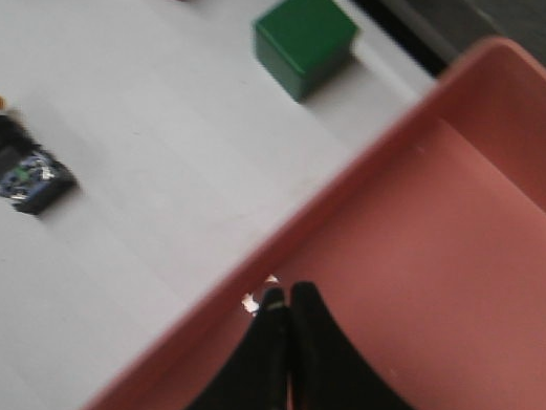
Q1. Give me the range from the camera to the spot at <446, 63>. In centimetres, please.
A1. 33.3 centimetres

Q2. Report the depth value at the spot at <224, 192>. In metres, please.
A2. 0.354 metres

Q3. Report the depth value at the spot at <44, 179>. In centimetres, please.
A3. 32.4 centimetres

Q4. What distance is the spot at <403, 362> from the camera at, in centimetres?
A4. 33.5 centimetres

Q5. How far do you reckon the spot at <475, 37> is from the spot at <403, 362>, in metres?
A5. 0.203 metres

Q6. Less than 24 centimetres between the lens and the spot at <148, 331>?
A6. no

